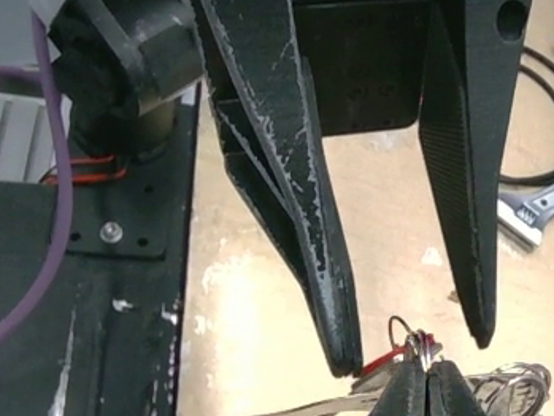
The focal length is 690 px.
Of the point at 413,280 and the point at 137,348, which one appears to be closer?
the point at 137,348

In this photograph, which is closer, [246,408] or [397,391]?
[397,391]

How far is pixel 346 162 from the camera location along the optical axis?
0.560 meters

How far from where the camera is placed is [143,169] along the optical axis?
1.700ft

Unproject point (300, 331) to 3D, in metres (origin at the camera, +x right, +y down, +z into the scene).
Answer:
(0.018, 0.085, 0.485)

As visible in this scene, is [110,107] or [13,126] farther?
[13,126]

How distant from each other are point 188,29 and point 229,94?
24.8 cm

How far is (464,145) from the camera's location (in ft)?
0.529

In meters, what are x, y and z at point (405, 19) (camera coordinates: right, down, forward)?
(0.034, -0.050, 0.181)

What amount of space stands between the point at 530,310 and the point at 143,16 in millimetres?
347

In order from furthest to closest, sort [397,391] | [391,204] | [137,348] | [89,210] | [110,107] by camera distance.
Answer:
1. [391,204]
2. [89,210]
3. [137,348]
4. [110,107]
5. [397,391]

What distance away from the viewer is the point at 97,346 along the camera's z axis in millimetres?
459

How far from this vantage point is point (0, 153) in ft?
1.670

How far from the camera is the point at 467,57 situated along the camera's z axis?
0.153 m

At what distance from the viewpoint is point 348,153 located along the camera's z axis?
1.856 feet

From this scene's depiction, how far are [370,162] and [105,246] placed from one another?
0.211 m

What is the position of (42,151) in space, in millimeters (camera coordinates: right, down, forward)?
(-154, -38, 515)

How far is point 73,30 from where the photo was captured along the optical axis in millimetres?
414

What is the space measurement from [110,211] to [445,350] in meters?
0.252

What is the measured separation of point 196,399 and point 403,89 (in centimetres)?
31.0

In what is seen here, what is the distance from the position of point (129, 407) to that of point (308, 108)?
0.334 metres

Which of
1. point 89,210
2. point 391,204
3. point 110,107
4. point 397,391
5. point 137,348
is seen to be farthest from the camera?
point 391,204

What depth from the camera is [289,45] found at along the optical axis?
0.152 meters
